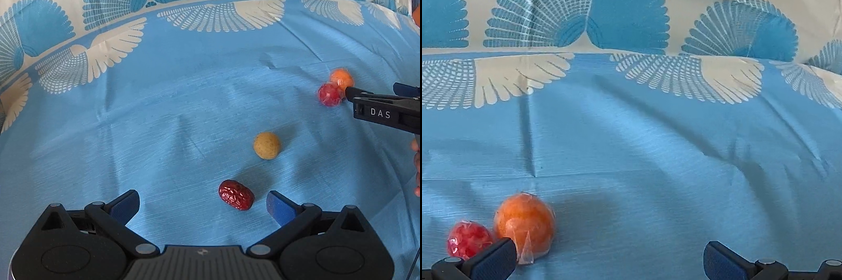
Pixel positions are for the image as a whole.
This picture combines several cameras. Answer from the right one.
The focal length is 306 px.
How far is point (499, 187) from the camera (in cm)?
20.8
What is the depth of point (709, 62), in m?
0.420
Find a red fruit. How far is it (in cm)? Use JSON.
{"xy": [469, 238], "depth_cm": 15.5}
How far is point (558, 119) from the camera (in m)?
0.278
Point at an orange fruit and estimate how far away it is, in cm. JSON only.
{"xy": [524, 222], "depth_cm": 16.2}
